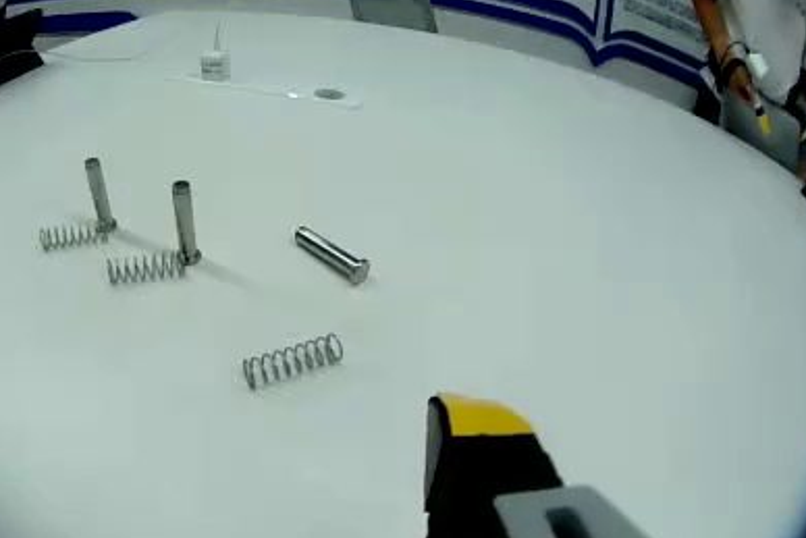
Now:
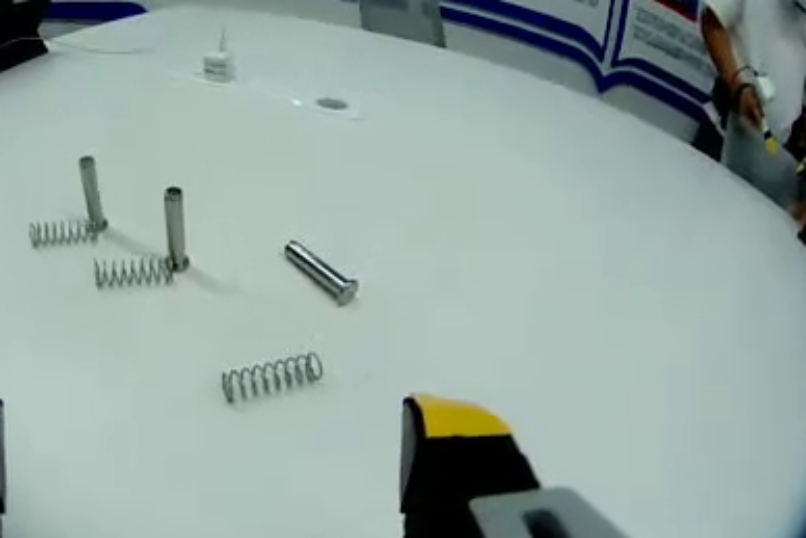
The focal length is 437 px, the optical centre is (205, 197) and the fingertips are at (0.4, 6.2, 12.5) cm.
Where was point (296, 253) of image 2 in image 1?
[306, 238]
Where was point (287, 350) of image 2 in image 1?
[305, 333]
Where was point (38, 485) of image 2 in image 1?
[38, 483]
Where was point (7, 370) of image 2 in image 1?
[14, 374]
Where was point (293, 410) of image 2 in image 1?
[313, 394]
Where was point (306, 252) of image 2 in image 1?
[316, 236]
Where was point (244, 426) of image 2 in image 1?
[260, 415]
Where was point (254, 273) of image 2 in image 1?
[265, 260]
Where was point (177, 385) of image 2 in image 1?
[195, 375]
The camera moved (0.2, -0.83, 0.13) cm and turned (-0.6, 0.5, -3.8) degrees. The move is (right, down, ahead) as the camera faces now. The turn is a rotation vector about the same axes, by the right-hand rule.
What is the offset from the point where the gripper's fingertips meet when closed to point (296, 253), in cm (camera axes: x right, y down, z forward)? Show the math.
Match in image 1: (306, 238)
Lens distortion: small
Corrected for the turn = (306, 238) rotated by (0.6, -0.5, 3.8) degrees = (299, 240)
Parallax in y = 240 − 253 = -13 px
Pixels from centre = 240 − 197 = 43 px
Depth = (focal length × move down − pixels from centre × move ahead) ÷ parallax = (437 × (-0.83) − 43 × 0.13) ÷ (-13) = (-362.71 − 5.59) ÷ (-13) = -368.3 ÷ (-13) = 28.3 cm
Right of the camera = (x − centre x) × depth ÷ focal length = (296 − 205) × 28.3 ÷ 437 = 5.9 cm
Down from the camera = (y − centre y) × depth ÷ focal length = (253 − 197) × 28.3 ÷ 437 = 3.6 cm
Offset = (right, down, depth) − fingertips = (5.9, 3.6, 28.3) − (0.4, 6.2, 12.5) = (5.5, -2.6, 15.8) cm
Between the fingers? no
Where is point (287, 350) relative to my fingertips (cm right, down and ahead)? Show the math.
Match in image 1: (305, 333)
Lens distortion: too large to triangulate
Depth ≈ 23.2 cm
Right of the camera ≈ 4.6 cm
Down from the camera ≈ 8.5 cm
Offset = (right, down, depth) − fingertips = (4.6, 8.5, 23.2) − (0.4, 6.2, 12.5) = (4.2, 2.3, 10.7) cm
Between the fingers? no
